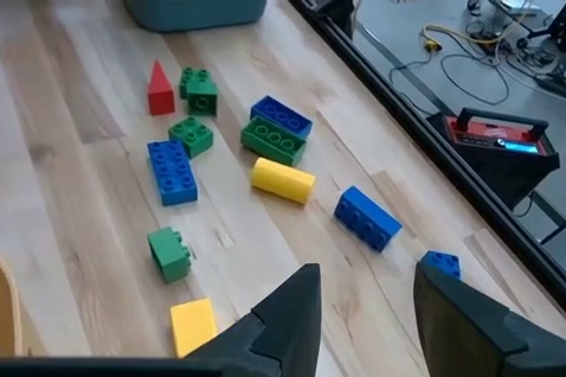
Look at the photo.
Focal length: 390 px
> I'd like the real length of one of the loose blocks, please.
2.6 inches
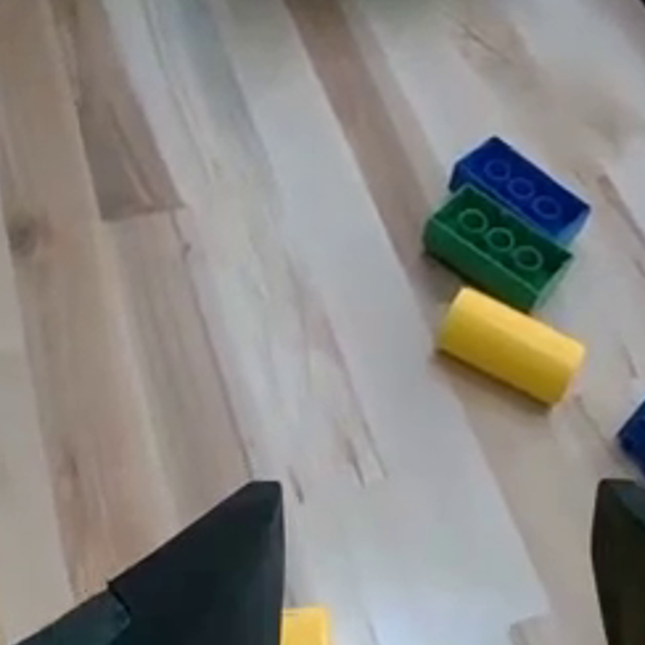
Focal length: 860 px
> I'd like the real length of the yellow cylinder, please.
2.5 inches
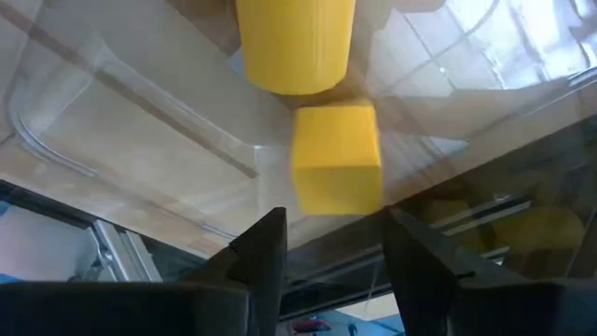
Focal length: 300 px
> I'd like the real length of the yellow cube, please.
1.7 inches
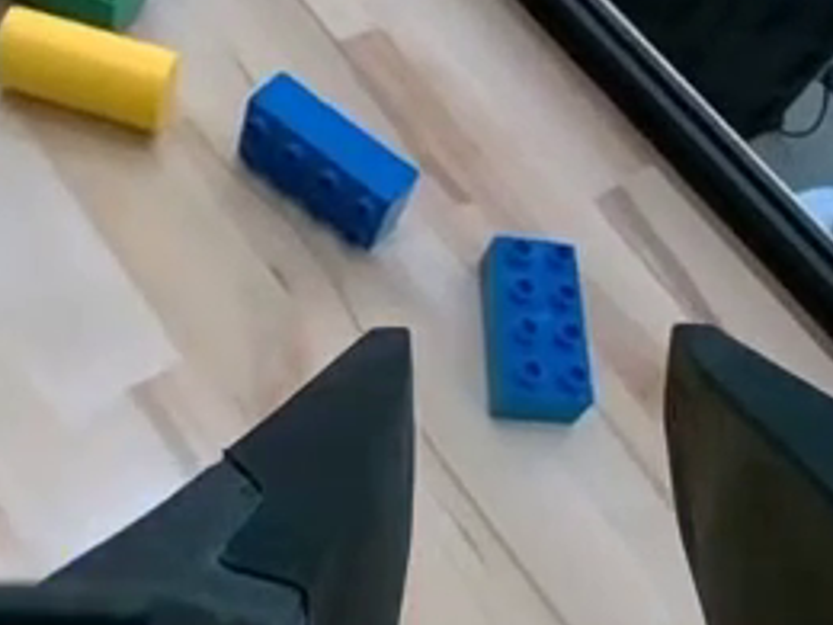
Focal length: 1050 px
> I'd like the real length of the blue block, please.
2.6 inches
